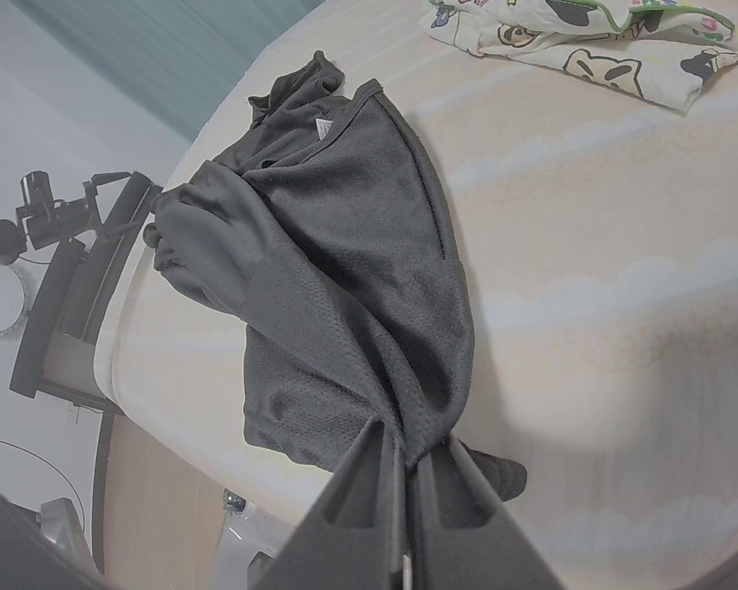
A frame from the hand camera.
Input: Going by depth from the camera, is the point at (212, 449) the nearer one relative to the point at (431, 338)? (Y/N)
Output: N
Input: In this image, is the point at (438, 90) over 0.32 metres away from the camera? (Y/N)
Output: N
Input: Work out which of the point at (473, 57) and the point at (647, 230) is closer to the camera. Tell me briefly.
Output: The point at (647, 230), by the look of it.
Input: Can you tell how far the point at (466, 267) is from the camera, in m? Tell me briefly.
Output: It's roughly 0.120 metres from the lens.
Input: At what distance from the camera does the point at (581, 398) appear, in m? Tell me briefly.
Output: It's about 0.080 metres away.
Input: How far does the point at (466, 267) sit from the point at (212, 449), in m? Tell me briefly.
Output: I get 0.201 metres.
